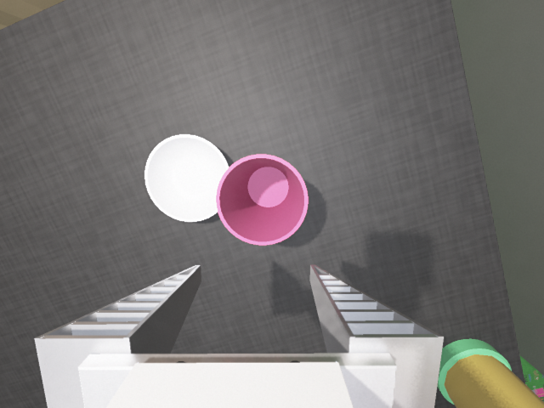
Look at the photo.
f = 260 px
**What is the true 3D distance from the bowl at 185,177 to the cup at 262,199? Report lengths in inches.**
3.7 in

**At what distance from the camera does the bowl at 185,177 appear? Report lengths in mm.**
306 mm

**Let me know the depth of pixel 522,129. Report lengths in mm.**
527 mm

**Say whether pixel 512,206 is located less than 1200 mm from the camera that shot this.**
Yep

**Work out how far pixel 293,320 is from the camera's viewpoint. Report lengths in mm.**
340 mm

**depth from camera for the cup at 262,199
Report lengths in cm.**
30.7 cm

